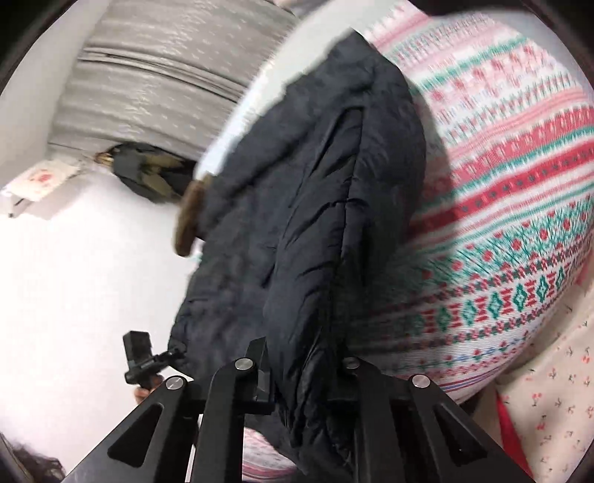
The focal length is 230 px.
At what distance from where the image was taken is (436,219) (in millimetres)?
144

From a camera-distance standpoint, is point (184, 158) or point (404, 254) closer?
point (404, 254)

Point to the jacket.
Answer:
(316, 230)

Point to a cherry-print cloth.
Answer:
(550, 390)

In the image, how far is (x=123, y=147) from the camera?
168.0 centimetres

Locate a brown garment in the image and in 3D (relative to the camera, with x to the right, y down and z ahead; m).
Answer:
(189, 219), at (-0.373, -0.143, 0.724)

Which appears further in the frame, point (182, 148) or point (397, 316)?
point (182, 148)

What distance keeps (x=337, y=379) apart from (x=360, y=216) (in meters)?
0.075

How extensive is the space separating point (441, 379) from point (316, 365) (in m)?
0.099

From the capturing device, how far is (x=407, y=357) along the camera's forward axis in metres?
0.137

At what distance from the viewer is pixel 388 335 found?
15.6 centimetres

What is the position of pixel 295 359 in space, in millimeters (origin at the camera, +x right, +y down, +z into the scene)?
(-1, 39, 83)

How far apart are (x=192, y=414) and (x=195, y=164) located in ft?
8.282

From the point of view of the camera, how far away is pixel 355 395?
70 mm

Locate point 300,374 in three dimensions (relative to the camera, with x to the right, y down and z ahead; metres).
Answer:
(0.001, 0.045, 0.082)

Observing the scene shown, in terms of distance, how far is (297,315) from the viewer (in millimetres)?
89

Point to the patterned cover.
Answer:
(520, 186)

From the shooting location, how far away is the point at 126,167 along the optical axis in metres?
1.681

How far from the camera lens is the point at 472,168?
0.121m

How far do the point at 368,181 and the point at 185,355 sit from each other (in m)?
0.448

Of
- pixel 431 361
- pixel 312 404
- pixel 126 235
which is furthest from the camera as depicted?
pixel 126 235
